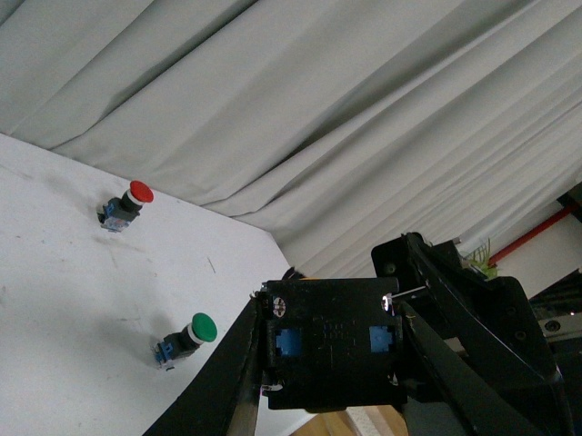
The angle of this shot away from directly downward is 76°.
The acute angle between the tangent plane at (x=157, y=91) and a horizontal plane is 87°.
